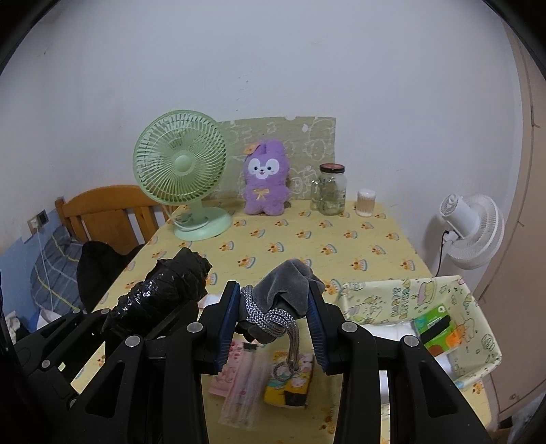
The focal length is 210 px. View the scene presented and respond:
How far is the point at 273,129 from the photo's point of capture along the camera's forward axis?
58.9 centimetres

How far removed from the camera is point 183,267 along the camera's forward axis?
5.02 inches

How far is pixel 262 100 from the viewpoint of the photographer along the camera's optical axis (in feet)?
1.779

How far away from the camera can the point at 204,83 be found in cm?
51.5

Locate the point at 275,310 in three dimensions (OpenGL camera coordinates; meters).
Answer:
(0.002, -0.039, -0.104)

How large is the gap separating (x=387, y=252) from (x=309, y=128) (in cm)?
42.0

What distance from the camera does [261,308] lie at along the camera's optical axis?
0.105 metres

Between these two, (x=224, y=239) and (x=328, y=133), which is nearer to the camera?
(x=224, y=239)

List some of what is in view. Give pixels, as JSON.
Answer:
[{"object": "braided cord", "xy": [274, 321]}]

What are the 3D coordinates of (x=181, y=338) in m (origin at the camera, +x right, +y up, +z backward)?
(-0.035, -0.040, -0.069)

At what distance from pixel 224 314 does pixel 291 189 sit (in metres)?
0.633

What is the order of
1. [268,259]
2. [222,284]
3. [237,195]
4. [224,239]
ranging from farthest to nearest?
[237,195], [224,239], [268,259], [222,284]

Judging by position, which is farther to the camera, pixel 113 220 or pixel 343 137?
pixel 113 220

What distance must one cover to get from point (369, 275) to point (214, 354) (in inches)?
14.66

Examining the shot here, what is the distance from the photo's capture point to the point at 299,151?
0.618 meters

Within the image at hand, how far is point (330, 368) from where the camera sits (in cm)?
6.5

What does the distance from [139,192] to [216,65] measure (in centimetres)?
54.5

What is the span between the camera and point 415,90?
450mm
